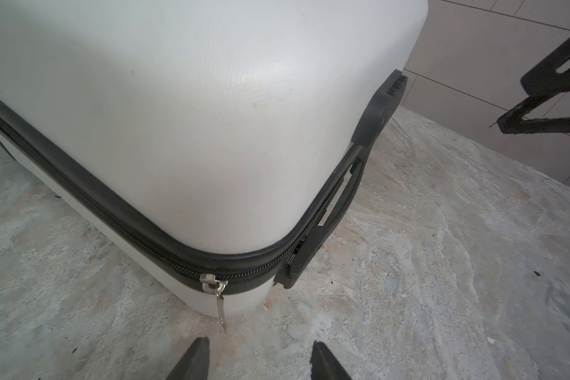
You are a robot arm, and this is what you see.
How far is it, along the gripper's heading, from the fingertips to the black zipper near (134, 240)?
Answer: 5 cm
Before grasping the black zipper near (134, 240), what lateral and vertical alignment move is needed?
Answer: left: 7 cm / up: 2 cm
